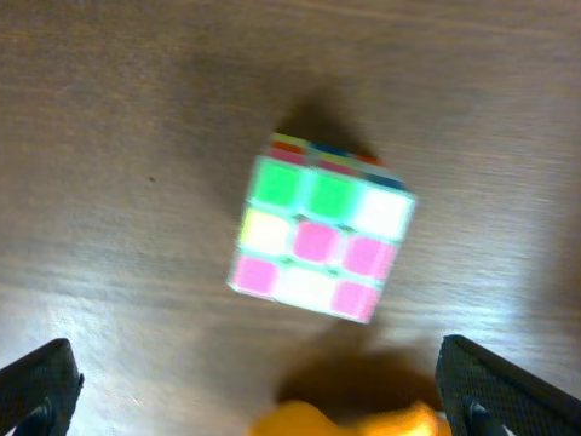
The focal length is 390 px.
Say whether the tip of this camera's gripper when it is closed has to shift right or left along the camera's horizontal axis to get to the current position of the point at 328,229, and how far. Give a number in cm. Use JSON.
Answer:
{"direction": "right", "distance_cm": 2.2}

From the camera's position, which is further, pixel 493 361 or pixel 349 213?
pixel 349 213

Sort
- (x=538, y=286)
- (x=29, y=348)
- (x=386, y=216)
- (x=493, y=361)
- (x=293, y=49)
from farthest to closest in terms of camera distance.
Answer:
(x=29, y=348), (x=538, y=286), (x=293, y=49), (x=386, y=216), (x=493, y=361)

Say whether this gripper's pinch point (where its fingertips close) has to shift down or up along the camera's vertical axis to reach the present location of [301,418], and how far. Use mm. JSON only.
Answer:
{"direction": "down", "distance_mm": 83}

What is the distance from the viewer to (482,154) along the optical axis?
0.20 m

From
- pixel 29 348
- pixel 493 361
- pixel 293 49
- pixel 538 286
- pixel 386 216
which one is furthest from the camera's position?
pixel 29 348

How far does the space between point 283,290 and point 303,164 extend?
0.05 m

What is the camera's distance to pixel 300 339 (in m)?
0.24

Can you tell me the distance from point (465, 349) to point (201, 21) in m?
0.17

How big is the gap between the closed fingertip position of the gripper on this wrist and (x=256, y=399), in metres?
0.18

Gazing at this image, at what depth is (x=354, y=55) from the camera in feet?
0.60

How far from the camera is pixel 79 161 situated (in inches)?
8.15

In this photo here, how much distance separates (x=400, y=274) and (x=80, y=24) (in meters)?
0.21

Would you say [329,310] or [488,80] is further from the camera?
[488,80]

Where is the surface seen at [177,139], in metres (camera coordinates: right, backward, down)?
(-0.059, -0.201, -0.041)

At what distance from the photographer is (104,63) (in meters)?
0.19

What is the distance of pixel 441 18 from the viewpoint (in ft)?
0.58

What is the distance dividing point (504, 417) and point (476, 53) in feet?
0.53

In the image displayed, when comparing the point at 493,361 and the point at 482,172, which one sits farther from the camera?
the point at 482,172

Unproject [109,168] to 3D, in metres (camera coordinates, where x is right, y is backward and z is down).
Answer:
(-0.099, -0.207, -0.027)

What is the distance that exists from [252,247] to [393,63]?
0.11 metres

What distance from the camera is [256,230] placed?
0.15m

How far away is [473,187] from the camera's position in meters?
0.20

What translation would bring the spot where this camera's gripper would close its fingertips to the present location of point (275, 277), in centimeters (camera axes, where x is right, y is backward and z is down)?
(0.1, -6.6, -1.0)

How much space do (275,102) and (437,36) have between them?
0.08m

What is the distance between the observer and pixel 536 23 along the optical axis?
177 mm

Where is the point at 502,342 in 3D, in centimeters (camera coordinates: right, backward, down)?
(11.9, -22.9, 7.0)
